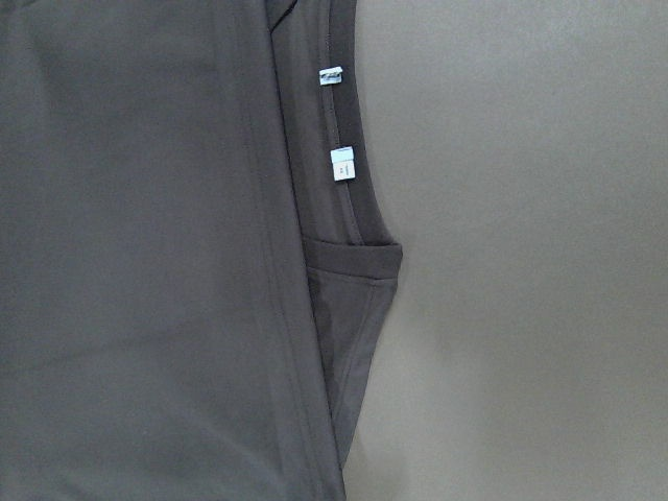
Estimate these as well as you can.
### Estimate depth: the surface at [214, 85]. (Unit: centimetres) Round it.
31

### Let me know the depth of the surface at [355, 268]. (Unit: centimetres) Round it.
28

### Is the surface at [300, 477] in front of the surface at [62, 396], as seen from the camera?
yes

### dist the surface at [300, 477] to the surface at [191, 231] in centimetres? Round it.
17

